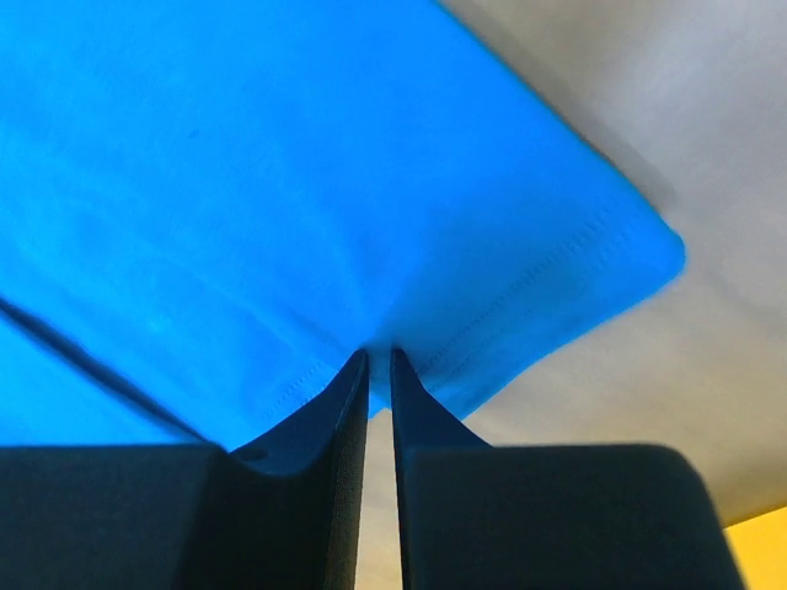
fingertip-to-shirt at pixel (x=271, y=184) distance:
2.4 in
